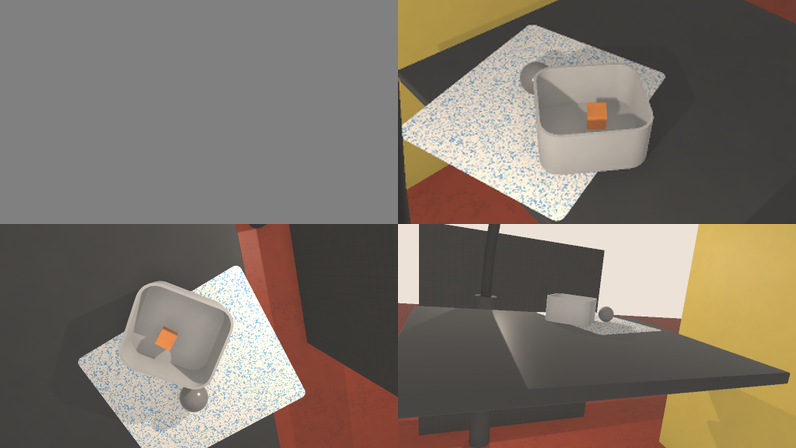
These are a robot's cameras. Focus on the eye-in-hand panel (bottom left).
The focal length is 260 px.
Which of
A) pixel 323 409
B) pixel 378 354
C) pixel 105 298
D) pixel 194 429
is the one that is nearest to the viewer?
pixel 105 298

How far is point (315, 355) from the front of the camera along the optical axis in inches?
48.89

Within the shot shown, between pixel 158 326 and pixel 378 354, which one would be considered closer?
pixel 158 326

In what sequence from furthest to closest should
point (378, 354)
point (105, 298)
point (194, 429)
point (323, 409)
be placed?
1. point (323, 409)
2. point (378, 354)
3. point (194, 429)
4. point (105, 298)

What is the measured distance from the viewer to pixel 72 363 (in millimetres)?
510

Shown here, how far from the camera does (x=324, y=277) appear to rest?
91.6 cm

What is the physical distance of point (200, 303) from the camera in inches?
19.21

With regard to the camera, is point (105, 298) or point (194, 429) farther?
point (194, 429)

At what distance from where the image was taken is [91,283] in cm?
47.4

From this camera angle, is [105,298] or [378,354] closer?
[105,298]

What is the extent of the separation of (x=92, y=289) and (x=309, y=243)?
0.814 metres

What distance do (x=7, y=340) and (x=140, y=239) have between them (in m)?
0.319

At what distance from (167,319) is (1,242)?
0.316m

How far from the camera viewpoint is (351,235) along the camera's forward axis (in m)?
0.718

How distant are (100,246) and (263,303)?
0.848 m

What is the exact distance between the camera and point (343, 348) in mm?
915

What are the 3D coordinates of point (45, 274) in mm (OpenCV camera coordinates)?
(-277, -110, 468)

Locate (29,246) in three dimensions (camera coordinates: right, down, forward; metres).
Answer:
(-0.299, -0.157, 0.455)

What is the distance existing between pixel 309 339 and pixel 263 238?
1.629 ft

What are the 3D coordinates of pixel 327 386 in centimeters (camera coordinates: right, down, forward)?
(63.3, 24.8, 128.4)

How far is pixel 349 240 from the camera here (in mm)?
732

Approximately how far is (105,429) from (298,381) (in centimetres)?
41.6

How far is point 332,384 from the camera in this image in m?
1.284
